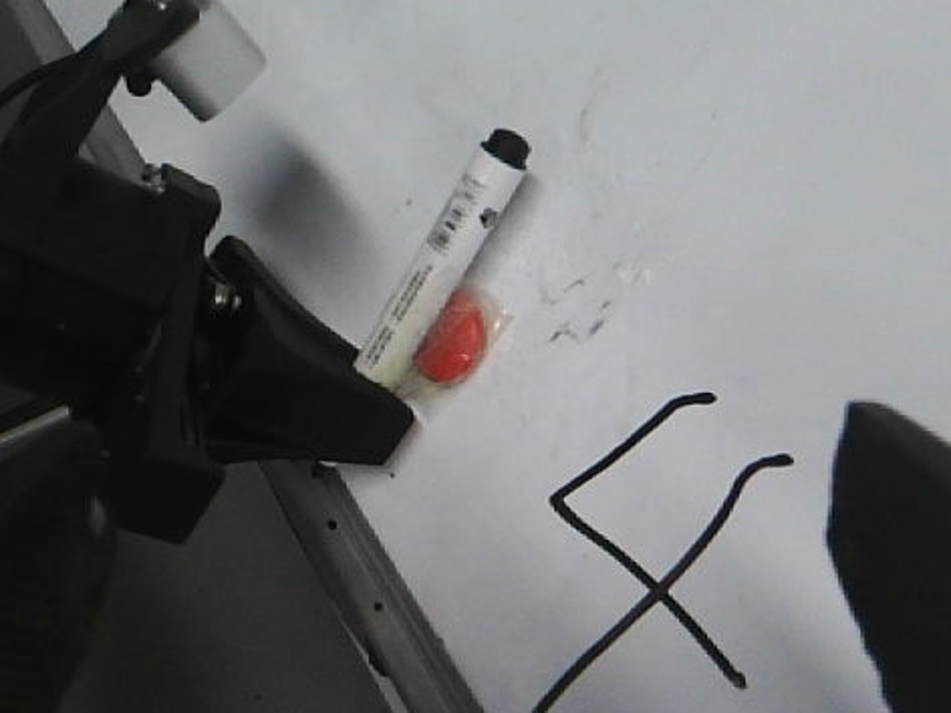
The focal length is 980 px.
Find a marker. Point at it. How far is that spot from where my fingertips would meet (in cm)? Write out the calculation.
Where the fingertips would meet: at (480, 484), depth ≈ 11.7 cm
Marker: at (496, 168), depth ≈ 30.0 cm
Forward = object depth − fingertip depth = 30.0 − 11.7 = 18.3 cm
Right of the fingertips ≈ 0.6 cm
Down from the fingertips ≈ -4.7 cm
Total distance = √(forward² + right² + down²) = √(18.3² + 0.6² + (-4.7)²) = 18.9 cm
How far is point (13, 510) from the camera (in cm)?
9.2
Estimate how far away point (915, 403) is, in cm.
23.3
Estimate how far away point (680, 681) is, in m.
0.252
